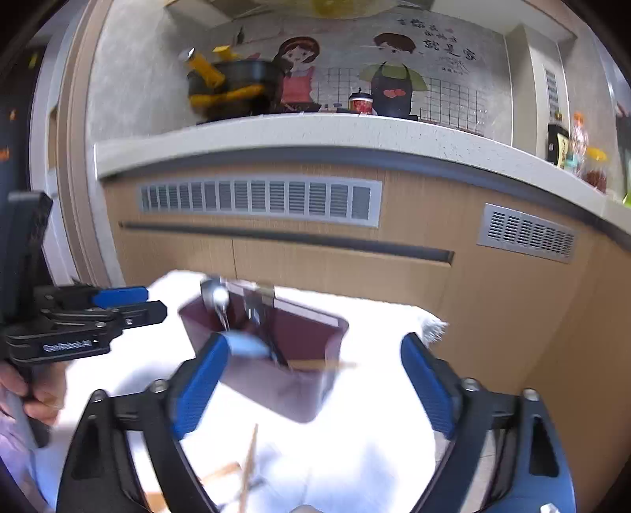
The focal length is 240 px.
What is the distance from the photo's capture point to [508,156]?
0.272 meters

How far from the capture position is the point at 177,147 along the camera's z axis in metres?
0.395

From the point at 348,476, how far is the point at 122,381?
0.330 meters

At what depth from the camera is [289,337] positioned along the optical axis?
0.283 metres

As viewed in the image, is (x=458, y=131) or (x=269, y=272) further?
(x=269, y=272)

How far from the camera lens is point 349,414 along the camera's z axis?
25.2 cm

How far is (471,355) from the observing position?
1.582 ft

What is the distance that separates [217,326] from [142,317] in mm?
163

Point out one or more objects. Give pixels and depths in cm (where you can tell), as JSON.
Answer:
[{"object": "counter", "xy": [316, 134], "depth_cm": 34.1}, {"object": "wooden handle", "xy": [221, 472]}]

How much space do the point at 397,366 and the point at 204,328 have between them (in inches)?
10.40

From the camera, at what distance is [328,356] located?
0.687ft

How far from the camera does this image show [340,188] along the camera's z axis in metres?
0.395

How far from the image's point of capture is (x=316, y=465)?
192 mm

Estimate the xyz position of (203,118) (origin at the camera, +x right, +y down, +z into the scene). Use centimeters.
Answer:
(-33.9, -45.9, 58.4)

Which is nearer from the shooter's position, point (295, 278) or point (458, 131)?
point (458, 131)

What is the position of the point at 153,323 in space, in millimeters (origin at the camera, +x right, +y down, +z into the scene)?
(-128, 44, 159)

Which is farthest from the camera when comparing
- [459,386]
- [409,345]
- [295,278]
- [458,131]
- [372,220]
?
[295,278]

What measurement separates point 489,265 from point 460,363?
10.73 inches
